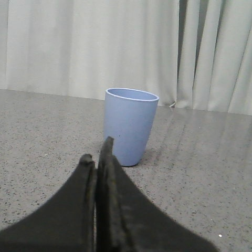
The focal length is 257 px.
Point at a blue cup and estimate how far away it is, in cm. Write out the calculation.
Pixel: (130, 126)
Opposite edges: (104, 124), (150, 130)
Size in pixels = sqrt((150 - 104)^2 + (130 - 124)^2) = 46 px
Real size ≈ 6.8 cm
Distance from the camera = focal length * real size / size in pixels = 257 * 6.8 / 46 = 38.0 cm
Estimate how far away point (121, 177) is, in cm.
9.6
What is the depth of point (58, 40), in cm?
74.2
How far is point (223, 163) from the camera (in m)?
0.44
